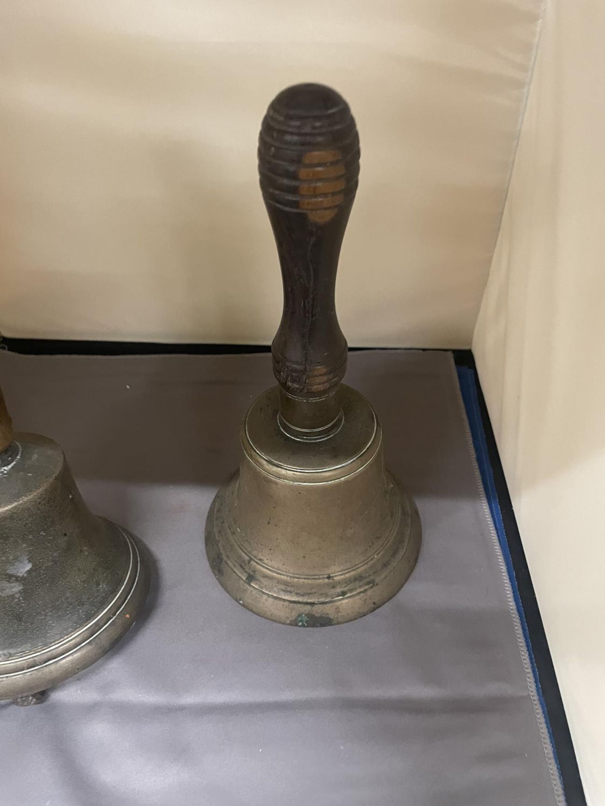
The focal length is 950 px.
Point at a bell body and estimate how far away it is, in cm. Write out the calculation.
Pixel: (312, 521)
Edge pixels: (311, 625), (343, 385)
Size in pixels = √((343 − 311)² + (625 − 385)²) = 242 px
Physical size ≈ 13.2 cm
Depth = focal length × physical size ÷ size in pixels = 950 × 13.2 ÷ 242 = 51.8 cm
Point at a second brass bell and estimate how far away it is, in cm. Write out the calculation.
Pixel: (311, 423)
Edge pixels: (306, 85), (314, 624)
Size in pixels = √((314 − 306)² + (624 − 85)²) = 539 px
Physical size ≈ 28.0 cm
Depth = focal length × physical size ÷ size in pixels = 950 × 28.0 ÷ 539 = 49.4 cm
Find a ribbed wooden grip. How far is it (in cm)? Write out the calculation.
Pixel: (309, 229)
Edge pixels: (309, 84), (309, 396)
Size in pixels = 396 − 84 = 312 px
Physical size ≈ 12.9 cm
Depth = focal length × physical size ÷ size in pixels = 950 × 12.9 ÷ 312 = 39.3 cm
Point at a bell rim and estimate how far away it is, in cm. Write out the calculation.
Pixel: (329, 606)
Edge pixels: (221, 585), (414, 566)
Size in pixels = √((414 − 221)² + (585 − 566)²) = 194 px
Physical size ≈ 10.9 cm
Depth = focal length × physical size ÷ size in pixels = 950 × 10.9 ÷ 194 = 53.4 cm
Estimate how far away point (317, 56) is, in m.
0.54
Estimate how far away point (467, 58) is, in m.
0.53
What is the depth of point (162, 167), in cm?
59.1
